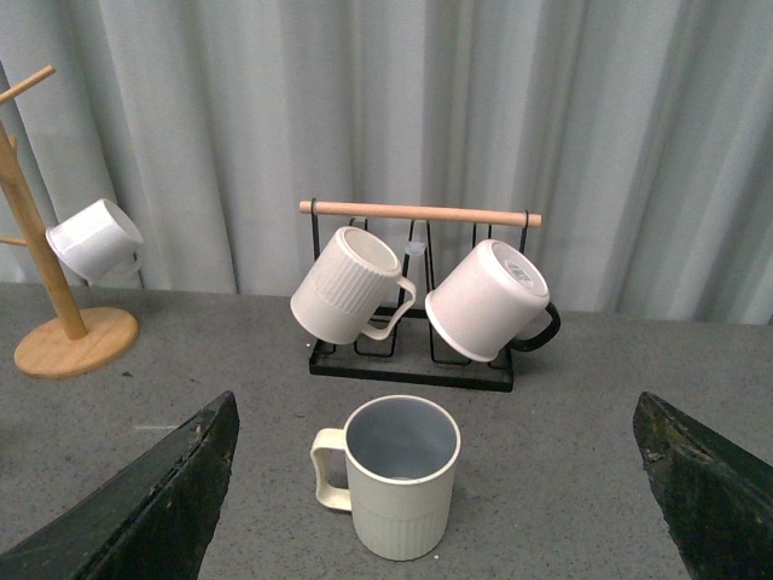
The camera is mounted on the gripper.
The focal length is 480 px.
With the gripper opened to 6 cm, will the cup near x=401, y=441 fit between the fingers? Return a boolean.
False

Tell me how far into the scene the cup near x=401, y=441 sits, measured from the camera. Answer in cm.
About 40.0 cm.

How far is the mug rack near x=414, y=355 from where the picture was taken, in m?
About 0.571 m.

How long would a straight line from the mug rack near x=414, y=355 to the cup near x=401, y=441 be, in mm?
About 179 mm.

